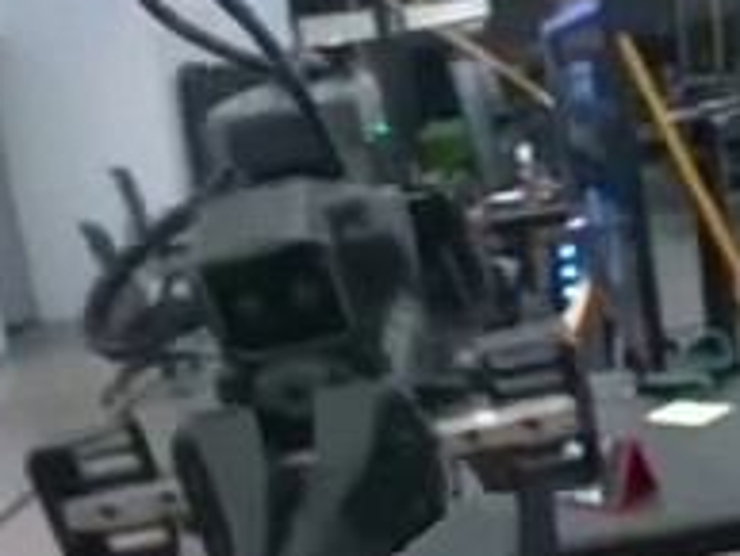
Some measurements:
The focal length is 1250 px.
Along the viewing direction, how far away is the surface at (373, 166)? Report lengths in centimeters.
Along the camera's viewing axis, the surface at (373, 166) is 49.2 centimeters out.

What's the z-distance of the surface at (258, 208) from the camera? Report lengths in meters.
Along the camera's viewing axis, the surface at (258, 208) is 0.426 meters out.

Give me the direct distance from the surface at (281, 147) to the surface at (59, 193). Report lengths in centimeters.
In the real scene, the surface at (281, 147) and the surface at (59, 193) are separated by 605.0 centimeters, point to point.

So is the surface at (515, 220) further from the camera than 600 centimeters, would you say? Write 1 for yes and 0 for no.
0

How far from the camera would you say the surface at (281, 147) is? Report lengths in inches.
Relative to the camera, the surface at (281, 147) sits at a depth of 18.4 inches.

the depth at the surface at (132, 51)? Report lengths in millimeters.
The camera sees the surface at (132, 51) at a depth of 6234 millimeters.

